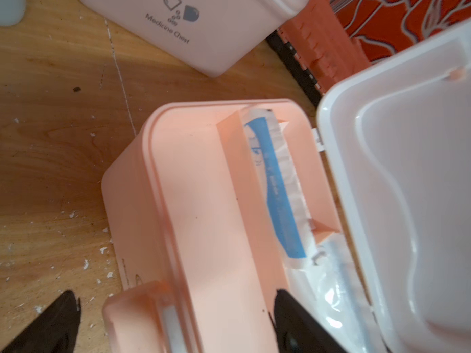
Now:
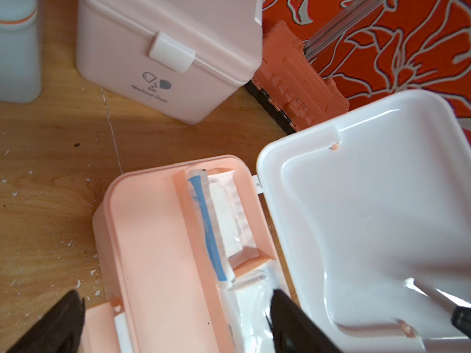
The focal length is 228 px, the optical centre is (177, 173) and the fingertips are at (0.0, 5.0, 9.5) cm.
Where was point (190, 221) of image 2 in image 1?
[241, 181]
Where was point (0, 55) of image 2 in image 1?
out of view
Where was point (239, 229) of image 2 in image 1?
[301, 193]
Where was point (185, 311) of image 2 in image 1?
[239, 296]
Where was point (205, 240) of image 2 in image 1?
[268, 205]
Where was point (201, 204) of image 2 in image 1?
[266, 156]
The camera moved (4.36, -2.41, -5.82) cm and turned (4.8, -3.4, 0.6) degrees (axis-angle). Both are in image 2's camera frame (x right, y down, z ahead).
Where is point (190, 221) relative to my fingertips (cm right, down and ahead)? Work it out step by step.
In image 1: (241, 181)
Lens distortion: small
Corrected for the turn = (241, 181) rotated by (-4.8, 3.4, -0.6) degrees = (257, 200)
Parallax in x = 257 - 190 = 67 px
Pixels from centre = 257 - 177 = 80 px
Depth = (focal length * move right - pixels from centre * move ahead) / parallax = (228 * 4.36 - 80 * (-5.82)) / 67 = (994.08 - (-465.6)) / 67 = 1459.68 / 67 = 21.8 cm
Right of the camera: about 1.3 cm
Down from the camera: about 4.3 cm
From the fingertips = (right, down, depth) - fingertips = (1.3, 4.3, 21.8) - (0.0, 5.0, 9.5) = (1.3, -0.7, 12.3) cm
Between the fingers? no
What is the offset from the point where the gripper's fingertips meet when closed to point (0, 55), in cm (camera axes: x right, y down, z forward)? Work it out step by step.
In image 1: out of view, so can't triangulate
Depth: about 20.7 cm
Right of the camera: about -16.2 cm
Down from the camera: about -10.0 cm
From the fingertips = (right, down, depth) - fingertips = (-16.2, -10.0, 20.7) - (0.0, 5.0, 9.5) = (-16.2, -15.0, 11.2) cm
Between the fingers? no
